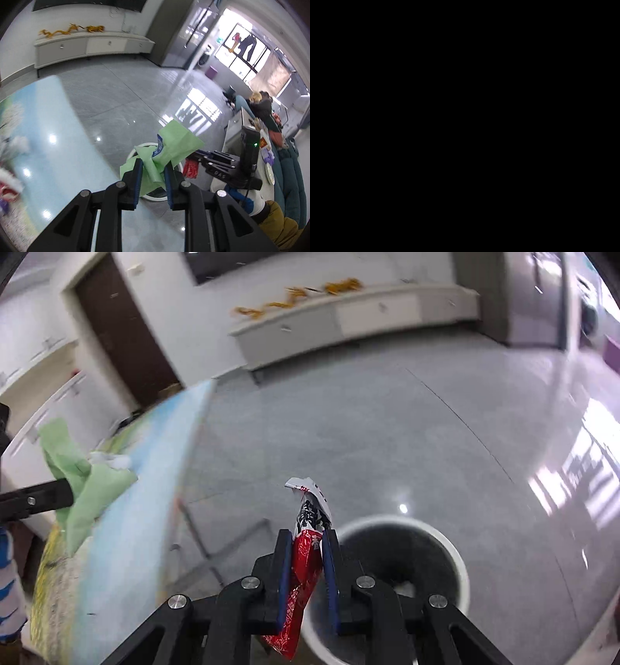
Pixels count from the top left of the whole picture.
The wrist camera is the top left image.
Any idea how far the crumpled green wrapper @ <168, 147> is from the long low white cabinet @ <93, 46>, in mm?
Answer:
1552 mm
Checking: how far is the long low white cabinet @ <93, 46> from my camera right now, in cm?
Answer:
The camera is 102.4 cm from the long low white cabinet @ <93, 46>.
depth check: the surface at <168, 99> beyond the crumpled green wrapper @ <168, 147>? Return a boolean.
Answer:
true
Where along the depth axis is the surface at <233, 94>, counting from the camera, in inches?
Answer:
The depth is 105.0 in.
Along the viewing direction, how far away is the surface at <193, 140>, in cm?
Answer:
That's 11.5 cm.
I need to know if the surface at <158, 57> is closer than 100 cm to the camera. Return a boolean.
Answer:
false
